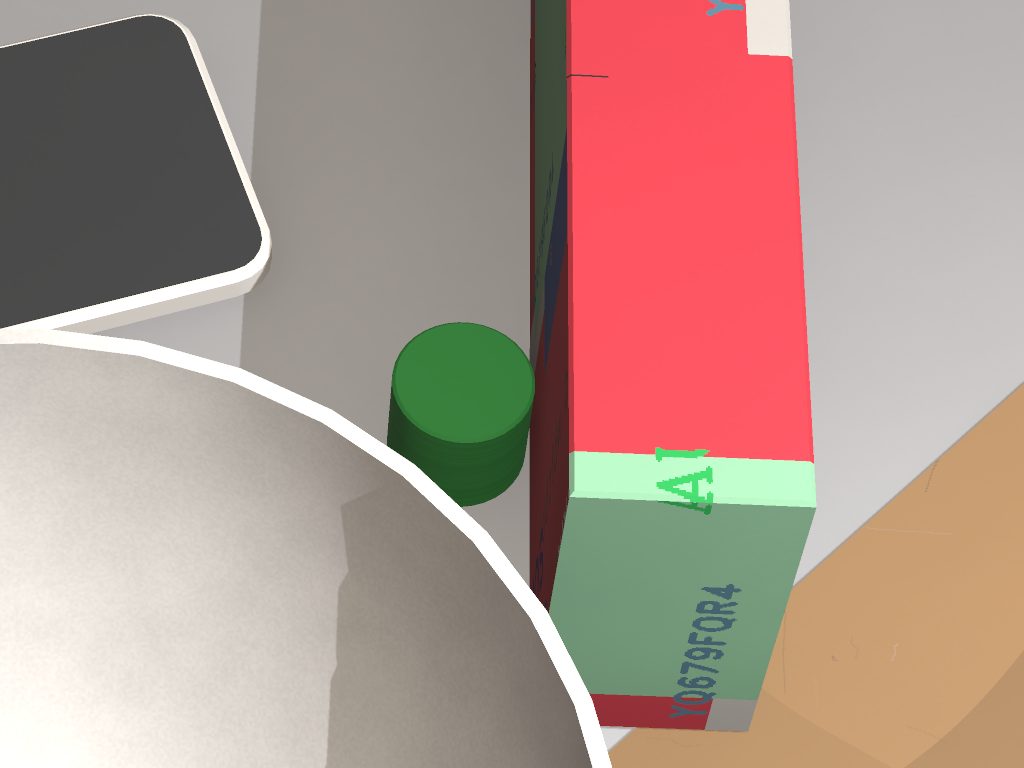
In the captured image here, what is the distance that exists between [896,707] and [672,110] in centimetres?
12.2

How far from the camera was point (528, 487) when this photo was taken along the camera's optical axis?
2.055ft

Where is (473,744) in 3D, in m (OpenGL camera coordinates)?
(-0.006, -0.061, -0.543)

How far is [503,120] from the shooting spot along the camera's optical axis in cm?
67.4

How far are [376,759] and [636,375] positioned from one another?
0.268 feet

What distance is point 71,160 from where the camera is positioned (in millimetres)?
650

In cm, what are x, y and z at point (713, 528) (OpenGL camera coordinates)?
(3.3, -2.4, -53.6)

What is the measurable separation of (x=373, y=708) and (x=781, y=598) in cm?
7.3

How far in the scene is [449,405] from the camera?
23.86 inches

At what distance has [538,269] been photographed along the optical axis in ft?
2.054

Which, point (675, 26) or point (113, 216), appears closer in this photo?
point (675, 26)

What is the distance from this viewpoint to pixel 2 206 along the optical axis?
643 millimetres

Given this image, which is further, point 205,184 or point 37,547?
point 205,184

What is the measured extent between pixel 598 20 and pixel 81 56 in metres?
0.133

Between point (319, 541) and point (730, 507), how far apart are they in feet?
0.239

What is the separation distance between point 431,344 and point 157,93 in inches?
3.57

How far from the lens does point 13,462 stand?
0.559 meters

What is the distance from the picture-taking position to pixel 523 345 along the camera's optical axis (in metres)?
0.644

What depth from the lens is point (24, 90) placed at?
0.659 m

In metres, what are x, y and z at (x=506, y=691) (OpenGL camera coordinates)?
(-0.001, -0.051, -0.533)

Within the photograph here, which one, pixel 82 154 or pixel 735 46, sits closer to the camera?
pixel 735 46
